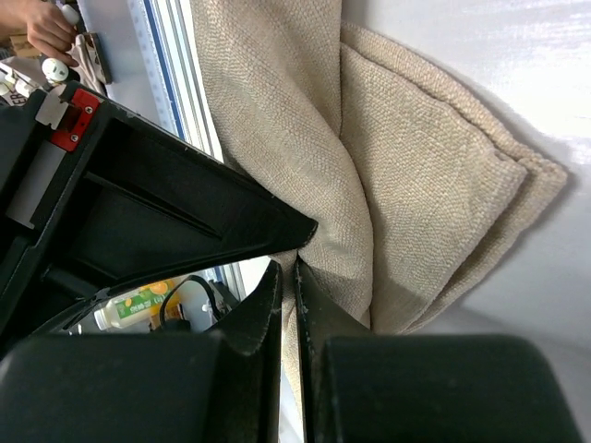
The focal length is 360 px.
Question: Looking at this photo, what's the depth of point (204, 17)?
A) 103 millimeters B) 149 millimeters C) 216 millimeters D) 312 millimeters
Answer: A

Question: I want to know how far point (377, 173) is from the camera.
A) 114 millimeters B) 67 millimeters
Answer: A

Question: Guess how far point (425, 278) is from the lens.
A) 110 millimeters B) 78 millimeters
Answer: A

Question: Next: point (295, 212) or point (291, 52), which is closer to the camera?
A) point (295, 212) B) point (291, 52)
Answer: B

